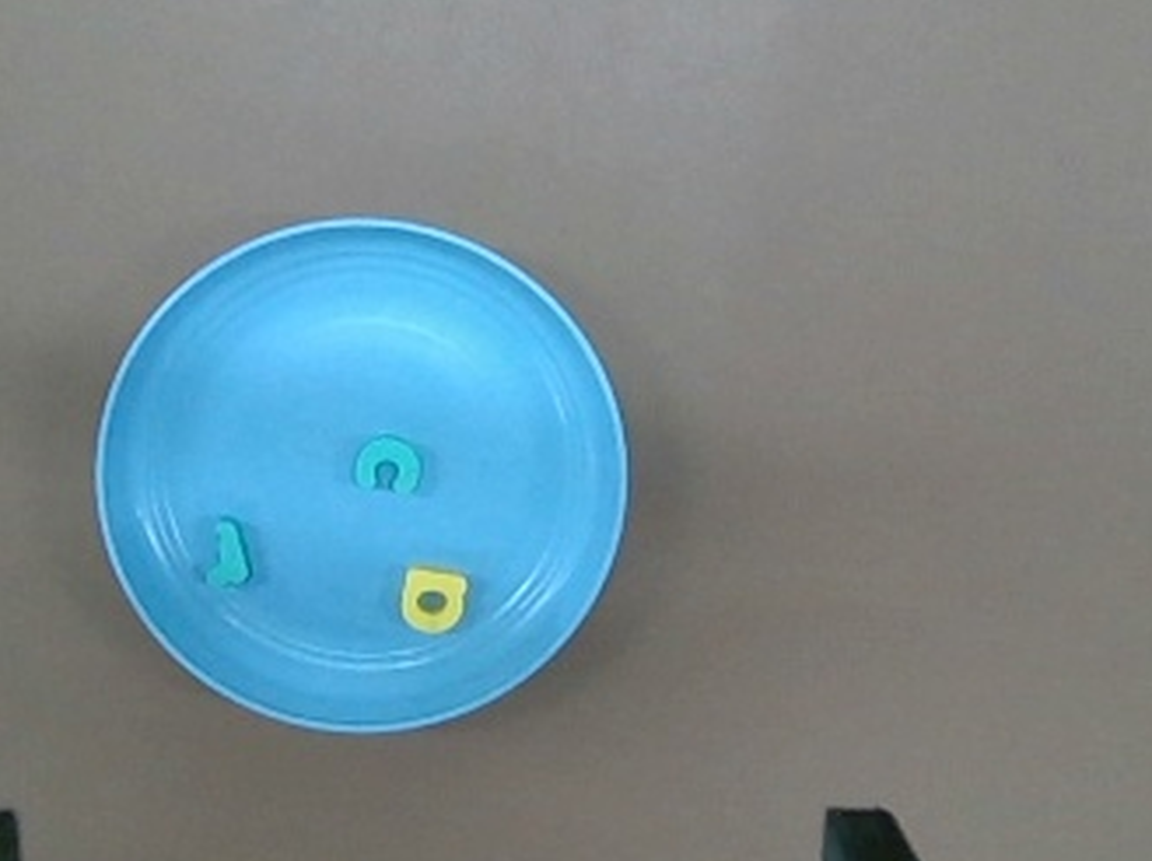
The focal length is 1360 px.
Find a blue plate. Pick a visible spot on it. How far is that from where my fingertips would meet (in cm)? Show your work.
Where the fingertips would meet: pixel (426, 839), depth ≈ 16.4 cm
Blue plate: pixel (365, 432), depth ≈ 52.9 cm
Forward = object depth − fingertip depth = 52.9 − 16.4 = 36.5 cm
Right of the fingertips ≈ -4.6 cm
Down from the fingertips ≈ -2.1 cm
Distance = √(forward² + right² + down²) = √(36.5² + (-4.6)² + (-2.1)²) = 36.8 cm
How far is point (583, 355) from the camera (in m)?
0.507
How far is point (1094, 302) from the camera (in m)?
0.539
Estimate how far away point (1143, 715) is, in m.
0.563
